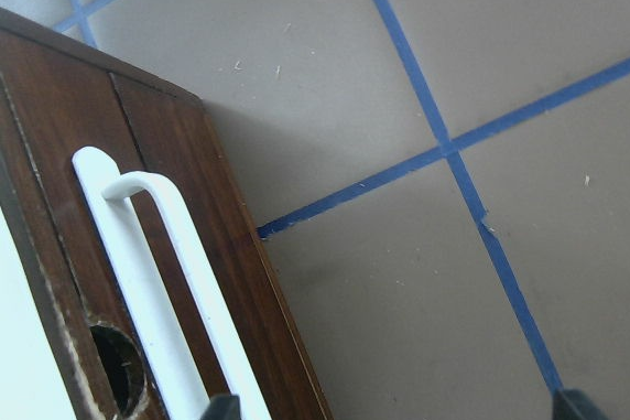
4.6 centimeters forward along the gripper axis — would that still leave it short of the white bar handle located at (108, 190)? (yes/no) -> Yes
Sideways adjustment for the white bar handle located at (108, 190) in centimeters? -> left 12.7
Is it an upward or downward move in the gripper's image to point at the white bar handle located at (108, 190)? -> up
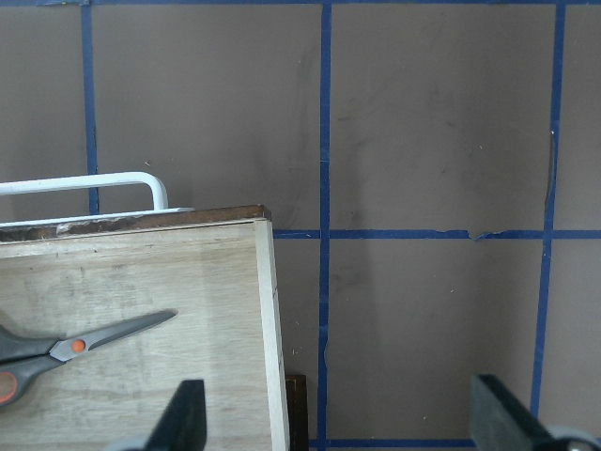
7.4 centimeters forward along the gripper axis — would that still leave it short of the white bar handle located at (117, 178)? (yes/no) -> Yes
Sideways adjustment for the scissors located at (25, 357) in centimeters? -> left 23.7
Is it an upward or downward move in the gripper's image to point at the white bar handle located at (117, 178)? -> up
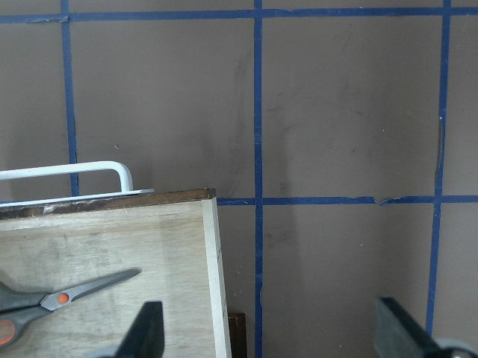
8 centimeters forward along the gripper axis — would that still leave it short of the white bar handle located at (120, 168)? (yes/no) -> Yes
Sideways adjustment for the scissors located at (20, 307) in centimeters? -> left 23.6
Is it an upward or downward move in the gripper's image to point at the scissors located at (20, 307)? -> down
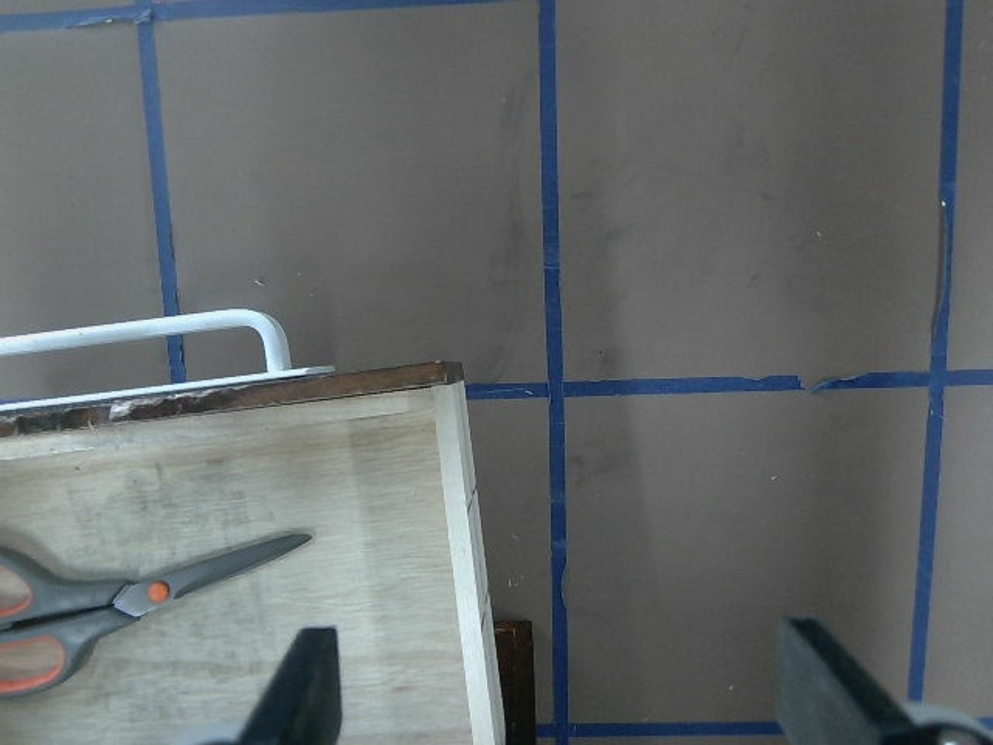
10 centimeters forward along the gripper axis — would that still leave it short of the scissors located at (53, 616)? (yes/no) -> Yes
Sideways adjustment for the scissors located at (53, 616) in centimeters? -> left 23.7
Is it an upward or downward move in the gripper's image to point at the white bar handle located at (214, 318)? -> up
